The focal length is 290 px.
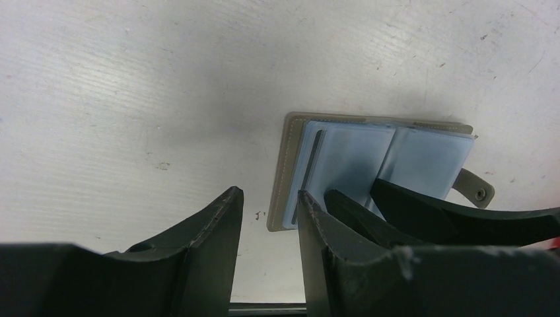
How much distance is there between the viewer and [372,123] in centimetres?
21.3

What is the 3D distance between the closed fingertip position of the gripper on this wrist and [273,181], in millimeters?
68

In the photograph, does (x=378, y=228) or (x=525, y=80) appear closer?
(x=378, y=228)

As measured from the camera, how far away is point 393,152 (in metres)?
0.218

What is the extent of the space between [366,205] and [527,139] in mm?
175

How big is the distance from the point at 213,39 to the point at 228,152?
0.236ft

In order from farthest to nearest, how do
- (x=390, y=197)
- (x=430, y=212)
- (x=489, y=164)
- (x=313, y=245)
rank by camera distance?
1. (x=489, y=164)
2. (x=390, y=197)
3. (x=430, y=212)
4. (x=313, y=245)

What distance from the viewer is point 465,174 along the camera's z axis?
9.81 inches

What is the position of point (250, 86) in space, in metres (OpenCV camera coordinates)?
(-0.017, -0.047, 0.177)

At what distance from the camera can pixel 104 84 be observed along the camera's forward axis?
0.156 m

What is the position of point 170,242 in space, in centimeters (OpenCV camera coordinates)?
(-3.0, 2.2, 7.9)

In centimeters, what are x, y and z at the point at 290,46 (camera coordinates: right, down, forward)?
(0.8, -6.9, 17.1)

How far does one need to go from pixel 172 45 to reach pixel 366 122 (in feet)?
0.458

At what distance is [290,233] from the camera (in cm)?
25.1

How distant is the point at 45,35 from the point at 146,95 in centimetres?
5.1

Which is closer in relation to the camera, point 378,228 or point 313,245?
point 313,245

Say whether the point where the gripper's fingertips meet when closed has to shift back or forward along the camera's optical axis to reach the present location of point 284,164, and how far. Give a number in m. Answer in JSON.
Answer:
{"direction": "forward", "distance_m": 0.062}

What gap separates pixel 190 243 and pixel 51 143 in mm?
142

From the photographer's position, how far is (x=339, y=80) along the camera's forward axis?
190 millimetres

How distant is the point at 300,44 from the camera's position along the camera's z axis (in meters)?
0.172

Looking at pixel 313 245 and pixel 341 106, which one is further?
pixel 341 106

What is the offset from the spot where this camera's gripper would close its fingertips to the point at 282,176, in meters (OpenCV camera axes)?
(0.009, -0.006, 0.065)

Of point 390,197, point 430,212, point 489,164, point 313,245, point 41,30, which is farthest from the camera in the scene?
point 489,164

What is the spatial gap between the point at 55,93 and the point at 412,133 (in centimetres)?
22.7

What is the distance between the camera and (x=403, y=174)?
0.749ft

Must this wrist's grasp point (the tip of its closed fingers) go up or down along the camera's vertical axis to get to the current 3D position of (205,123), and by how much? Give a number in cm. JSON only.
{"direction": "up", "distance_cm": 4.1}

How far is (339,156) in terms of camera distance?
0.208m
